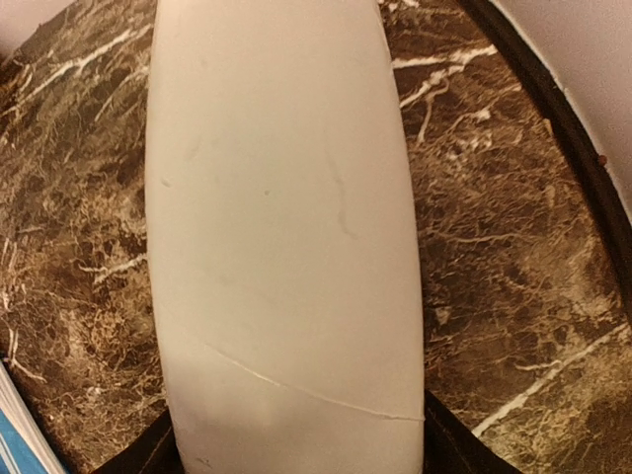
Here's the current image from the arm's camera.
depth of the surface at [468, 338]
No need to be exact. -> 14 centimetres
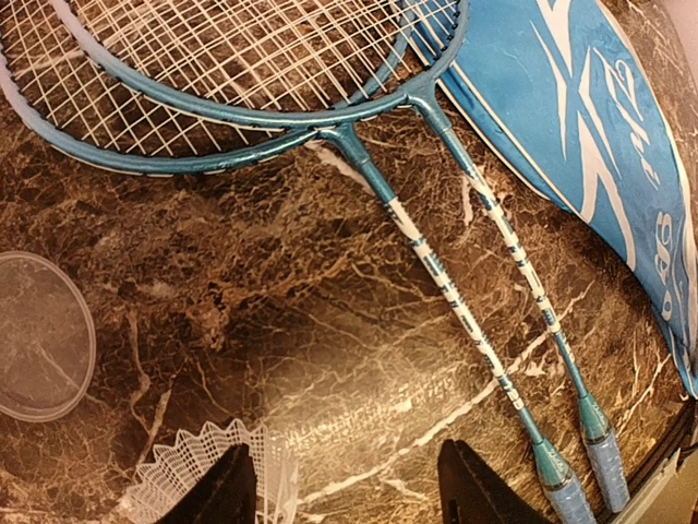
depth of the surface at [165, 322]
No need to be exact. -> 13 centimetres
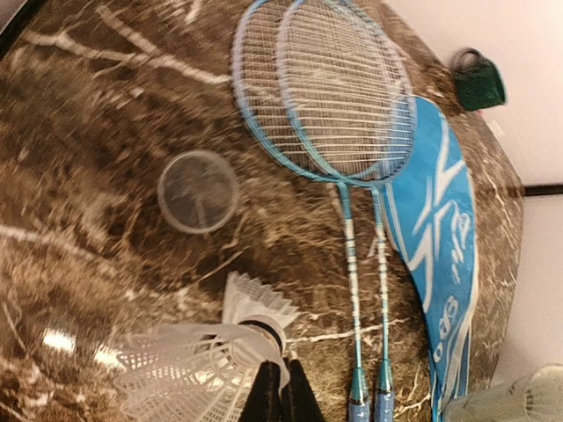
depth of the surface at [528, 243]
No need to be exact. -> 72 centimetres
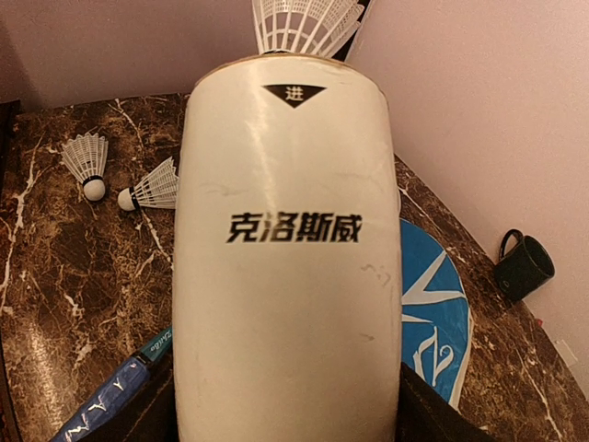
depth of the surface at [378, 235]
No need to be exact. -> 7 centimetres
